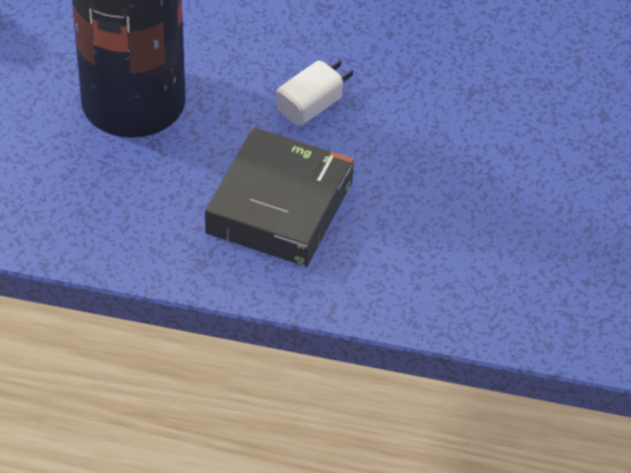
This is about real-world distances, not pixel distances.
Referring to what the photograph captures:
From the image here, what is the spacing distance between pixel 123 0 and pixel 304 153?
0.170m

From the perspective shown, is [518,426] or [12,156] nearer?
[12,156]

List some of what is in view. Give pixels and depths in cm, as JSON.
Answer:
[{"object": "charger", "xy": [311, 92], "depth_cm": 165.6}]

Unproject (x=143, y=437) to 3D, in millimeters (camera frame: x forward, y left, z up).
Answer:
(2406, 178, -208)

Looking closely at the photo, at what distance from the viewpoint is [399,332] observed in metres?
1.552

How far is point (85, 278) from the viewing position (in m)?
1.577

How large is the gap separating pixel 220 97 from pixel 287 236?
162 mm

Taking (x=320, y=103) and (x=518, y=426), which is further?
(x=518, y=426)

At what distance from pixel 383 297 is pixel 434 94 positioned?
7.57 inches

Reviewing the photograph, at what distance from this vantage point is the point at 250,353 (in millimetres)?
2476

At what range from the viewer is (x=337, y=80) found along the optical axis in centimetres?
166.6

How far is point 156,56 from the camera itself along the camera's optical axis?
1.602 metres

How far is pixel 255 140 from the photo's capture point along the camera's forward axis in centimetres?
162.4

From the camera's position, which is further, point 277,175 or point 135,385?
point 135,385

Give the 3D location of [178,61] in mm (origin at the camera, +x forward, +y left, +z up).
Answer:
(1631, 96, 123)

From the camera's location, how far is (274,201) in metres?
1.589

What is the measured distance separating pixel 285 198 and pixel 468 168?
142 mm

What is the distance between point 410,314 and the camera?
156.2 cm
